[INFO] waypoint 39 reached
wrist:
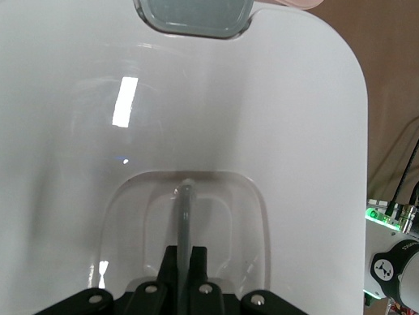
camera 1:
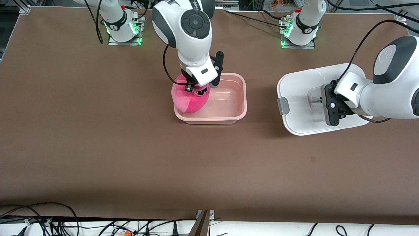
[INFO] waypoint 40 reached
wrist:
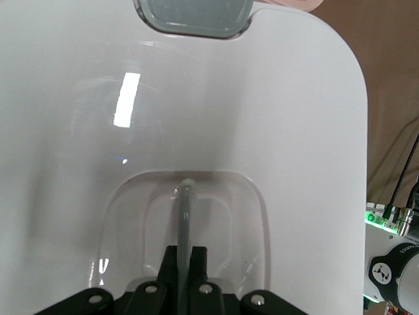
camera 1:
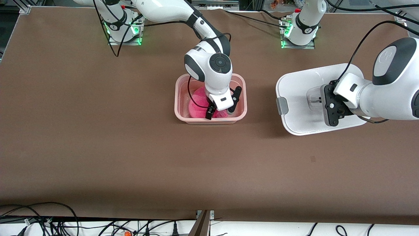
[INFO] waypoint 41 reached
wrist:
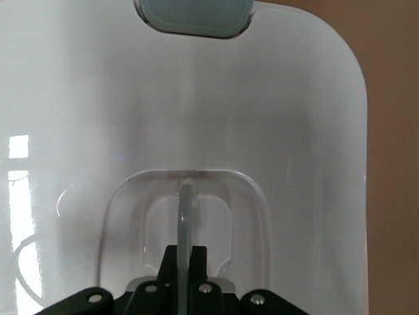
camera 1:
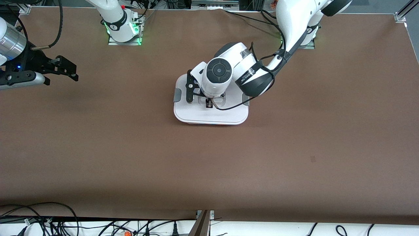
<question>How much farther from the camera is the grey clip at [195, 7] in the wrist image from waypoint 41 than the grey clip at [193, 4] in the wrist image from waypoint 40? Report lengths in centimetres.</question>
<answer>3.6 cm.</answer>
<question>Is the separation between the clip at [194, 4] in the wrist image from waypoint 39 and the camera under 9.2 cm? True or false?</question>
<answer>False.</answer>
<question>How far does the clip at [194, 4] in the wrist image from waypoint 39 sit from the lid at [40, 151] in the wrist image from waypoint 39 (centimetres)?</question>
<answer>About 11.1 cm.</answer>
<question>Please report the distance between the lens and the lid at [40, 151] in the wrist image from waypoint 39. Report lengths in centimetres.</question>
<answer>About 16.5 cm.</answer>
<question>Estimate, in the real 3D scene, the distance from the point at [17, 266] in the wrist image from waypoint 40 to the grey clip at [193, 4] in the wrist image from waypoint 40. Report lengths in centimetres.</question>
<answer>About 16.6 cm.</answer>
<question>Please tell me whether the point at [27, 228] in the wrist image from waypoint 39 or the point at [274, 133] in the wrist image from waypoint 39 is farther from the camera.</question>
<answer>The point at [274, 133] in the wrist image from waypoint 39.</answer>
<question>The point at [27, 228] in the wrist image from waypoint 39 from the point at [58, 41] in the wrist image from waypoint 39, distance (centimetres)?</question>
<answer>About 10.0 cm.</answer>
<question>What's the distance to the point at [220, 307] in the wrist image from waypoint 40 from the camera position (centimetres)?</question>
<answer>About 10.4 cm.</answer>
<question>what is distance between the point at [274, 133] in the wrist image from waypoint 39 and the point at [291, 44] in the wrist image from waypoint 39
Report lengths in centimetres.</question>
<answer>About 5.4 cm.</answer>
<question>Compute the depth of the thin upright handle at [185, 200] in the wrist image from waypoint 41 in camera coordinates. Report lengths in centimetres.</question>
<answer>About 18.4 cm.</answer>
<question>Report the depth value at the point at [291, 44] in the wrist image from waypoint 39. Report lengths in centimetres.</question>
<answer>About 18.0 cm.</answer>
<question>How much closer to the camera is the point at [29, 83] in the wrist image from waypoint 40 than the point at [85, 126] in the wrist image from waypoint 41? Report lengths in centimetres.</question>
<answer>3.9 cm.</answer>
